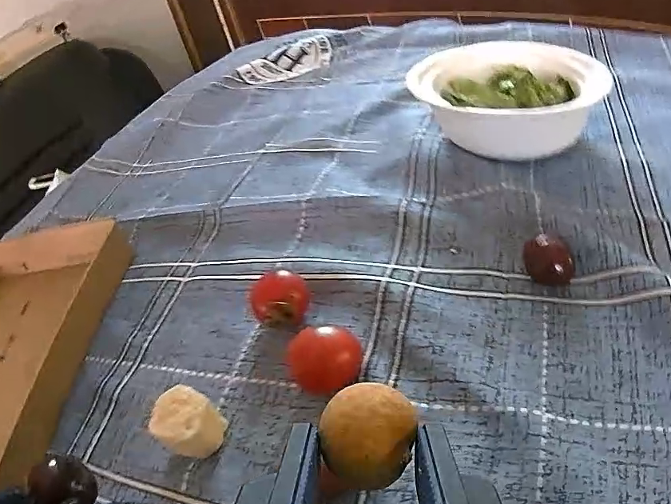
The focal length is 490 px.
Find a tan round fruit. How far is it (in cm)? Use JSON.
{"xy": [367, 435], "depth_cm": 11.4}
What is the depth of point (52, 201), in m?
0.446
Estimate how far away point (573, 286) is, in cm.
24.1
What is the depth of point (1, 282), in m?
0.376
